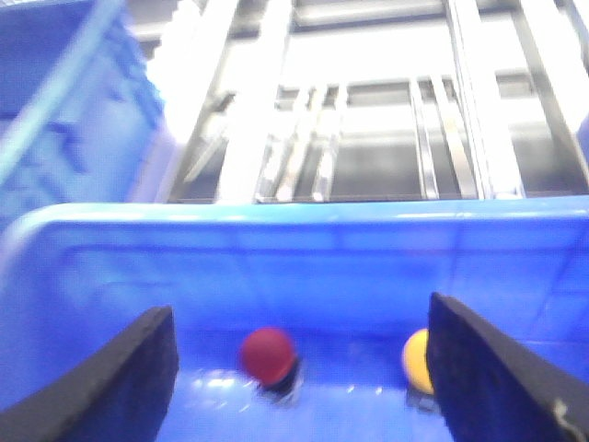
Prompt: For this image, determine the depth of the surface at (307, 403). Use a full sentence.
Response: The camera is separated from the surface at (307, 403) by 35.9 cm.

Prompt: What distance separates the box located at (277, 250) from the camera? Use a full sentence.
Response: The depth of the box located at (277, 250) is 29.4 cm.

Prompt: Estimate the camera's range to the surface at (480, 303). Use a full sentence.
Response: Relative to the camera, the surface at (480, 303) sits at a depth of 31.8 cm.

